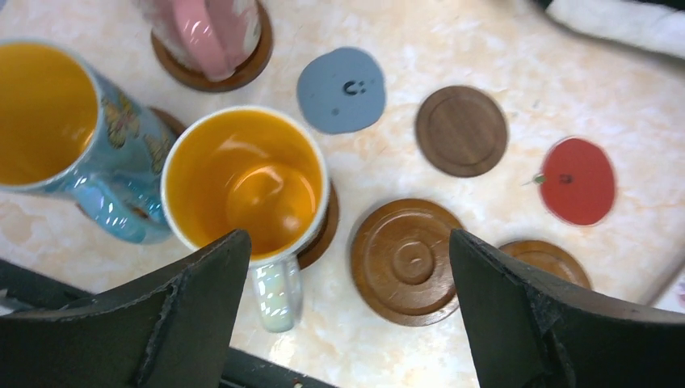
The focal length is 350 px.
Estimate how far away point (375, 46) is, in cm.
34.1
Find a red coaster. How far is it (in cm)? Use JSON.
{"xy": [578, 183], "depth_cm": 33.5}
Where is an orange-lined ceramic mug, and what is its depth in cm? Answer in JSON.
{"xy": [245, 182], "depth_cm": 30.0}
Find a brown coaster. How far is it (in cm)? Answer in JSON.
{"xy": [462, 137], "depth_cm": 32.8}
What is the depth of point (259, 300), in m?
0.194
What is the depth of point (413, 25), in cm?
34.8
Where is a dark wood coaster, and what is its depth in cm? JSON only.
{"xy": [543, 255], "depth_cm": 31.2}
